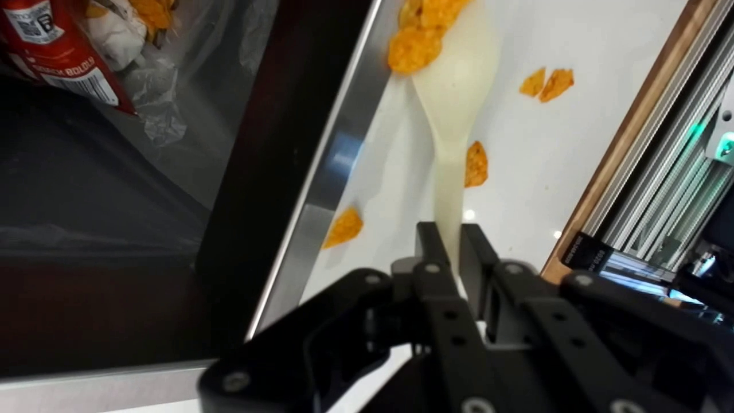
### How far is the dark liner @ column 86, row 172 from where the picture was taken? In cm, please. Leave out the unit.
37.6

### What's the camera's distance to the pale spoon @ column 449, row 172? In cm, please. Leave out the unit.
17.7

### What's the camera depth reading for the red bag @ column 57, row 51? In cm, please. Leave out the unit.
29.8

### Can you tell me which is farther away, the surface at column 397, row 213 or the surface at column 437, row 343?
surface at column 397, row 213

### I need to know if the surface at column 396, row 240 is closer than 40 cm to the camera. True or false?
True

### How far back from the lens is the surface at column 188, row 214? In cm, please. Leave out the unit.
37.7

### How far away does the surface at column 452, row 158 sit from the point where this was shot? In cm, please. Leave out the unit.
17.8

